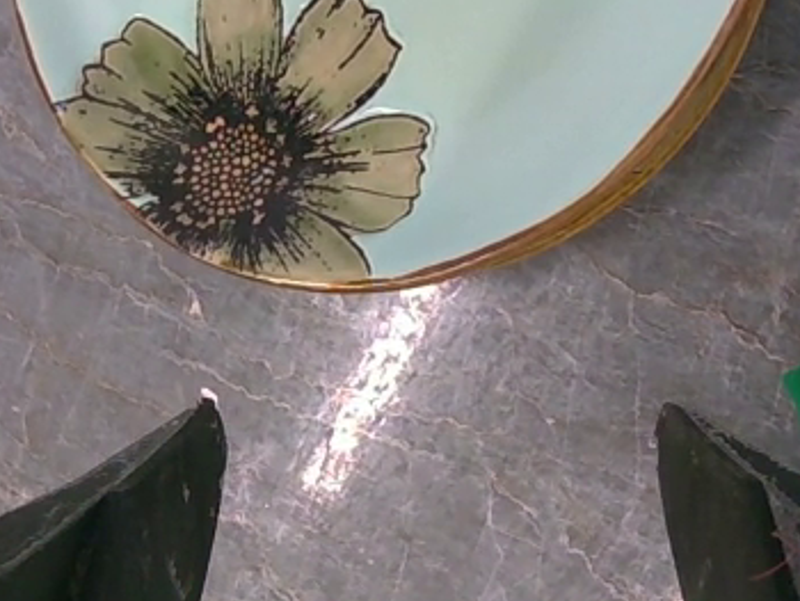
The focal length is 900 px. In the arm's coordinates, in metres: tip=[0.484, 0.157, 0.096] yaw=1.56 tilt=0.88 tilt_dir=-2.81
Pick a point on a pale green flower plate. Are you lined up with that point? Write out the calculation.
Pale green flower plate: pixel (376, 19)
Going straight down, the gripper lands at: (560, 376)
Offset right in the image ~ -0.038 m
Offset up in the image ~ 0.085 m
Image right, in the arm's axes = (cos(yaw), sin(yaw)) = (cos(1.56), sin(1.56)) = (0.011, 1.000)
Image up, in the arm's axes = (-sin(yaw), cos(yaw)) = (-1.000, 0.011)
Move = offset right * image right + offset up * image up = -0.038 * (0.011, 1.000) + 0.085 * (-1.000, 0.011) = (-0.085, -0.037) m
New position = tip + move = (0.484, 0.157) + (-0.085, -0.037) = (0.399, 0.120) m
Length of the move = sqrt((-0.085)**2 + (-0.037)**2) = 0.093 m
Lined up (within 0.02 m)? 0.093 >= 0.02, so no
